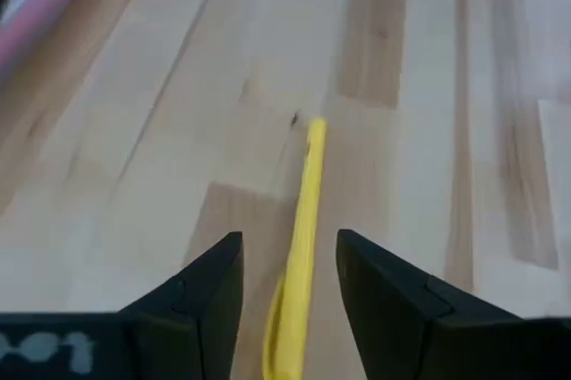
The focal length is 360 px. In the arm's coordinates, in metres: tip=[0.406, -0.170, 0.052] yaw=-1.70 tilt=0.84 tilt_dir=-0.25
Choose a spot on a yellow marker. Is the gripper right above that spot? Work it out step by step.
Yellow marker: at (287, 319)
Spot straight below the gripper: (269, 287)
Gap right in the picture ≈ 0.007 m
Gap up in the picture ≈ -0.014 m
Picture right, in the arm's axes = (cos(yaw), sin(yaw)) = (cos(-1.70), sin(-1.70)) = (-0.129, -0.992)
Picture up, in the arm's axes = (-sin(yaw), cos(yaw)) = (0.992, -0.129)
Move = gap right · picture right + gap up · picture up = 0.007 · (-0.129, -0.992) + (-0.014) · (0.992, -0.129) = (-0.015, -0.005) m
Goal = tip + move = (0.406, -0.170) + (-0.015, -0.005) = (0.391, -0.175) m
Length of the move = √((-0.015)² + (-0.005)²) = 0.016 m
Lined up (within 0.02 m)? 0.016 < 0.02, so yes
